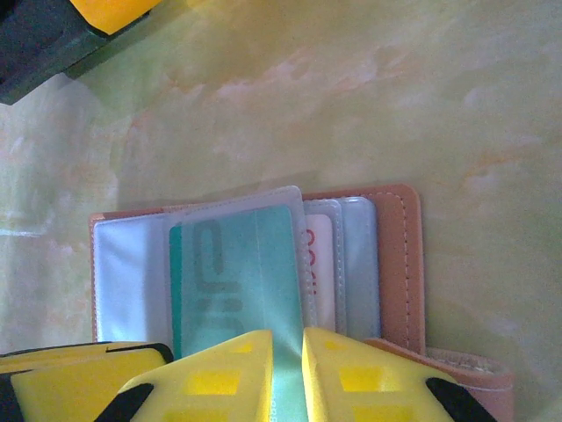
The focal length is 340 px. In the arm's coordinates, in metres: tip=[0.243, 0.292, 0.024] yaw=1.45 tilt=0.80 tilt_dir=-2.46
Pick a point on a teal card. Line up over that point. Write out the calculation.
Teal card: at (233, 281)
Spot straight below the gripper: (298, 342)
Error right in the picture ≈ -0.025 m
Error up in the picture ≈ 0.016 m
Picture right, in the arm's axes = (cos(yaw), sin(yaw)) = (cos(1.45), sin(1.45)) = (0.121, 0.993)
Picture up, in the arm's axes = (-sin(yaw), cos(yaw)) = (-0.993, 0.121)
Move = error right * picture right + error up * picture up = -0.025 * (0.121, 0.993) + 0.016 * (-0.993, 0.121) = (-0.019, -0.023) m
Target = tip + move = (0.243, 0.292) + (-0.019, -0.023) = (0.224, 0.269) m
Distance to move = sqrt((-0.019)^2 + (-0.023)^2) = 0.030 m
Lined up already (within 0.02 m)? 0.030 >= 0.02, so no
